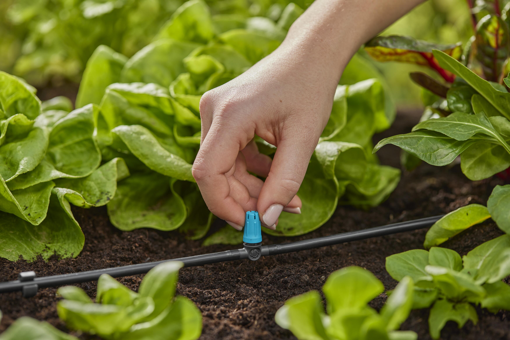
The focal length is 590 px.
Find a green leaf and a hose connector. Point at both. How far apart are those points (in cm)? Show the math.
Green leaf: pixel (429, 146), depth ≈ 43.5 cm
Hose connector: pixel (252, 235), depth ≈ 43.1 cm
Gap in the image plane ≈ 14.5 cm
Depth gap = 43.5 - 43.1 = 0.4 cm
Total distance = sqrt(gap in the image plane^2 + depth gap^2) = sqrt(14.5^2 + 0.4^2) = 14.5 cm
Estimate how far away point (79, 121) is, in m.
0.509
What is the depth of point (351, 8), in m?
0.476
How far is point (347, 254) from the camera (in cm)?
49.0
